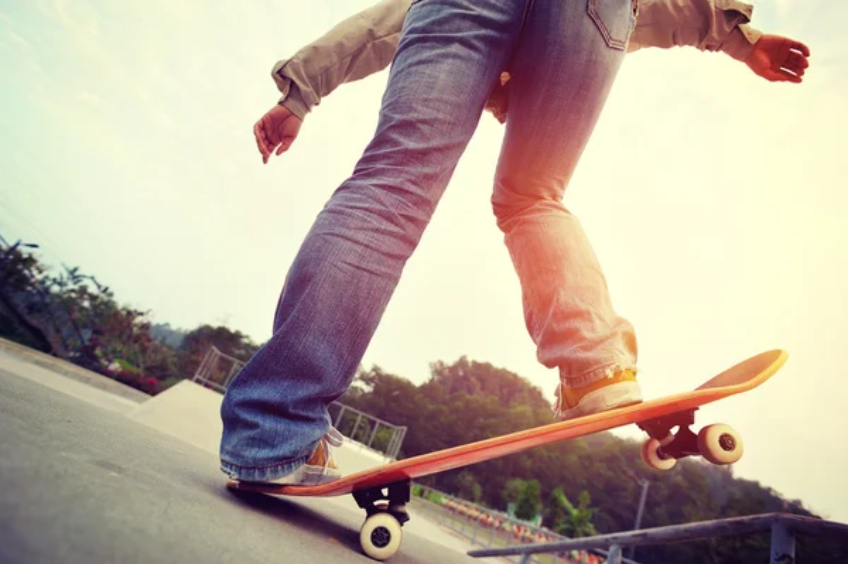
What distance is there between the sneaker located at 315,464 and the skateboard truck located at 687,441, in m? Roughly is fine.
0.50
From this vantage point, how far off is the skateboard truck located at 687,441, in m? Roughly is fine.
0.72
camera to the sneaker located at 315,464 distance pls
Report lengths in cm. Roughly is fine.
69
